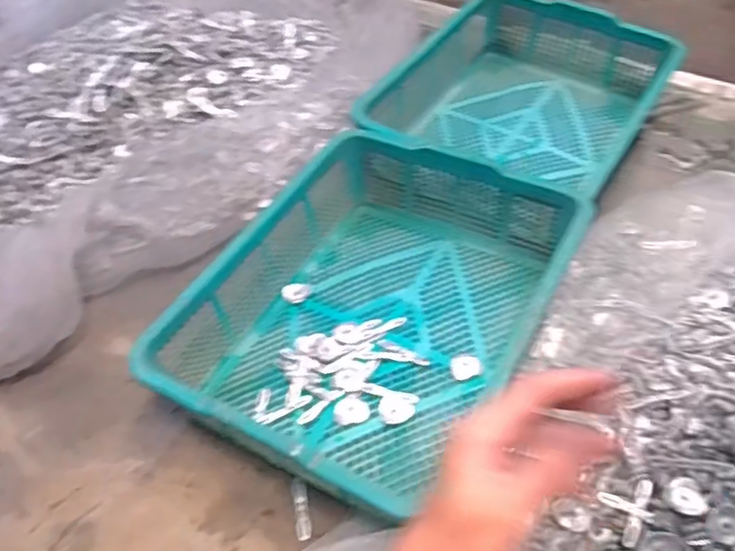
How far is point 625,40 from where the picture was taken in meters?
1.156

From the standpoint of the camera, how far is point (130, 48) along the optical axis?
1.072 metres

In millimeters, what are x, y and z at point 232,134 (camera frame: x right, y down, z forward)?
(-215, -225, 1062)

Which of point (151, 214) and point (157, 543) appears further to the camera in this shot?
point (151, 214)

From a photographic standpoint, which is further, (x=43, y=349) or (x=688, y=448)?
(x=43, y=349)

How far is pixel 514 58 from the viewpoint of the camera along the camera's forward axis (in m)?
1.275

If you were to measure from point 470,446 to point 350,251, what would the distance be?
0.651 meters

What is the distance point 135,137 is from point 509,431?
0.871 meters

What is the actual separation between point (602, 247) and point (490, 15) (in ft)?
1.726

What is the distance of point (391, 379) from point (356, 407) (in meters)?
0.060

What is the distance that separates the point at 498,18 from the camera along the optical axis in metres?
1.231

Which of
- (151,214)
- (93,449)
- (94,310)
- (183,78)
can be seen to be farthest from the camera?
(183,78)

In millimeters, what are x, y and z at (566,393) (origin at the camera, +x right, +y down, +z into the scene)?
(101, 60, 338)

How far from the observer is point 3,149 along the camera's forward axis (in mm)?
1009

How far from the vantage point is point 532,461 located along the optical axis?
313 mm

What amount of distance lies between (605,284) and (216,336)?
50.4 centimetres

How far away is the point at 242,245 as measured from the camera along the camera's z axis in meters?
0.827

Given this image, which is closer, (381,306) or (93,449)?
(93,449)

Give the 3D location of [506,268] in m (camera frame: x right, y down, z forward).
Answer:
(0.191, -0.009, 0.919)

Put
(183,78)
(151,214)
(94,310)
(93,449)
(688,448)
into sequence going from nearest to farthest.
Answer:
(688,448) < (93,449) < (94,310) < (151,214) < (183,78)

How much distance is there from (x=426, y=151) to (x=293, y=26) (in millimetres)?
515

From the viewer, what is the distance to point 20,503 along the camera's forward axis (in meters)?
0.733

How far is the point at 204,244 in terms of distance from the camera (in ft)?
3.212
